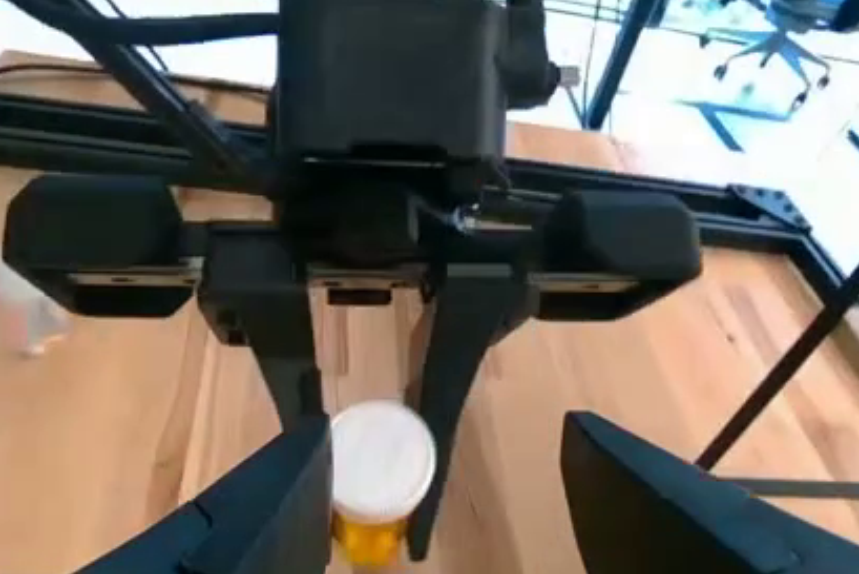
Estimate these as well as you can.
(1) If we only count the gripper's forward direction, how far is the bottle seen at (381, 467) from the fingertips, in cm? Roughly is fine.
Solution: 3 centimetres forward.
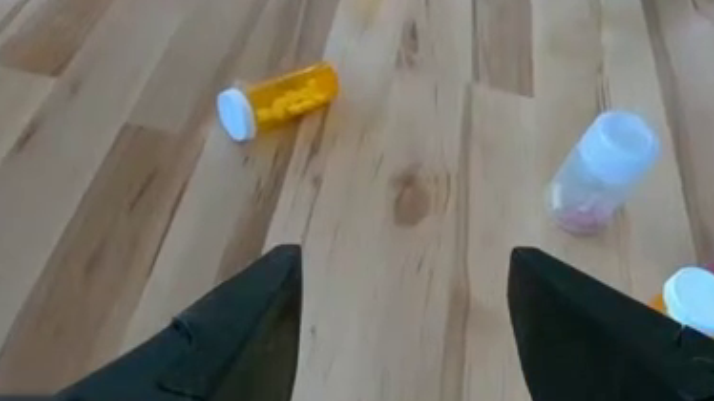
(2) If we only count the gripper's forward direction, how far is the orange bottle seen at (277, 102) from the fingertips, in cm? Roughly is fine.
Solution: 22 centimetres forward.
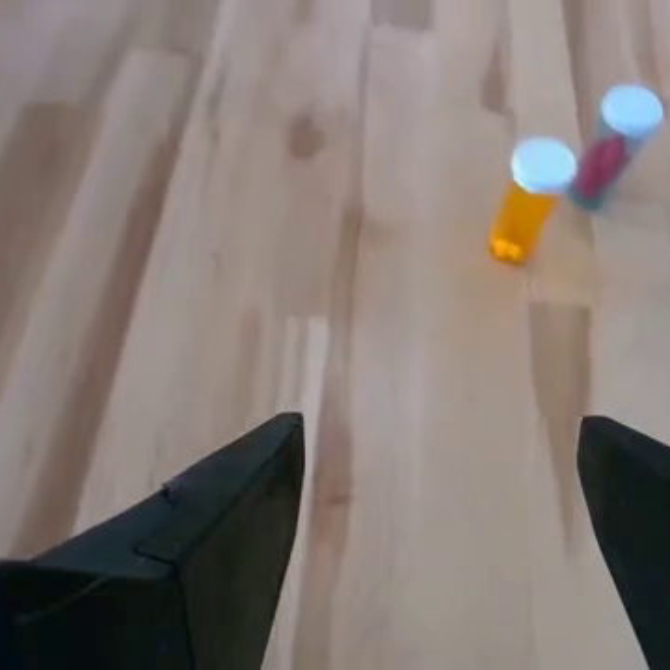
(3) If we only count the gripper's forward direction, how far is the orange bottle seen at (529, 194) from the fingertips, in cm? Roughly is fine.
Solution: 17 centimetres forward.
